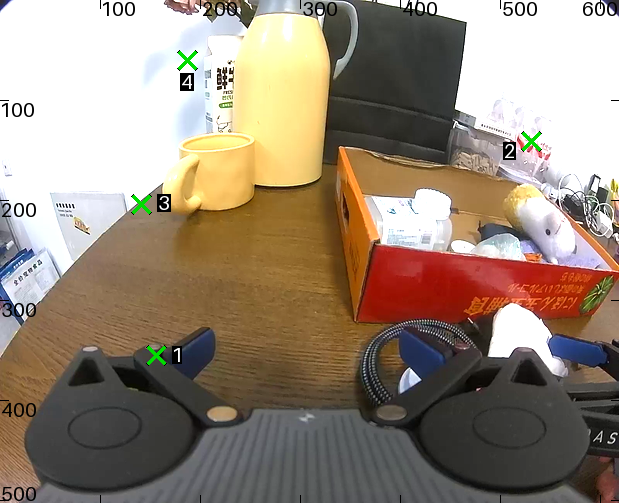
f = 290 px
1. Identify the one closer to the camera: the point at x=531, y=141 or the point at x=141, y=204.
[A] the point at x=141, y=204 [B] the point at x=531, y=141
A
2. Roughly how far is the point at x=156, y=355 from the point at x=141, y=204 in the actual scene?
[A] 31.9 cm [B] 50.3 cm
A
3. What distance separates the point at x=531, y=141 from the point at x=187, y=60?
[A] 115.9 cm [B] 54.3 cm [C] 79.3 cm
C
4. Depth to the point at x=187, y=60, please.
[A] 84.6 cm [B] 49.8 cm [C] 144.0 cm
B
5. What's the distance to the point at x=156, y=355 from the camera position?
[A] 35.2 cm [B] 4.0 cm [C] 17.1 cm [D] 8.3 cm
D
